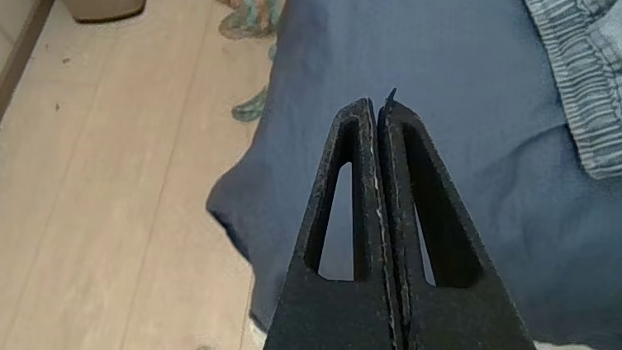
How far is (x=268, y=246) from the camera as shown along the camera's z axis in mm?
422

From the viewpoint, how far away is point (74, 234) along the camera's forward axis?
3.454ft

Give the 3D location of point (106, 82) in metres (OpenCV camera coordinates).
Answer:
(-0.450, -0.206, 1.182)

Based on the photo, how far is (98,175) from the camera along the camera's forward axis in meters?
1.097

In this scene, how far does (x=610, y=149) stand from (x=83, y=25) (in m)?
1.205

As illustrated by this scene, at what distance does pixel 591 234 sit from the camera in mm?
369

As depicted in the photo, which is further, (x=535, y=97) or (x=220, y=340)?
(x=220, y=340)

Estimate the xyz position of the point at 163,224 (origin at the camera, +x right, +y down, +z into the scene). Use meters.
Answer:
(-0.284, 0.094, 1.048)

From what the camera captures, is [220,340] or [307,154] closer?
[307,154]

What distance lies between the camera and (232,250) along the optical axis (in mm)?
1024

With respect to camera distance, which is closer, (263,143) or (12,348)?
(263,143)

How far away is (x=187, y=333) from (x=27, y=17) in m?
0.805

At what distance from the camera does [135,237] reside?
1041 millimetres

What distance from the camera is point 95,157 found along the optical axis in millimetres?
1114

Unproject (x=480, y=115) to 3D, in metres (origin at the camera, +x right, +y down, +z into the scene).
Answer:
(0.123, -0.043, 0.384)

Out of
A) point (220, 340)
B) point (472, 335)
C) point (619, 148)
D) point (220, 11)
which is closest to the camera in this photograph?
point (472, 335)

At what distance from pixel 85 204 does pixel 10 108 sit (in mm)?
308

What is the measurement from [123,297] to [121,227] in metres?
0.135

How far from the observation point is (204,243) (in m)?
1.030

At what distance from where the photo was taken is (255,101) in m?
1.137

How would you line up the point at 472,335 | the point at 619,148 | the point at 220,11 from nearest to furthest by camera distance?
the point at 472,335
the point at 619,148
the point at 220,11

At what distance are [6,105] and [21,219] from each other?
10.89 inches

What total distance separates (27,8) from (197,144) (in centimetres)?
52.4
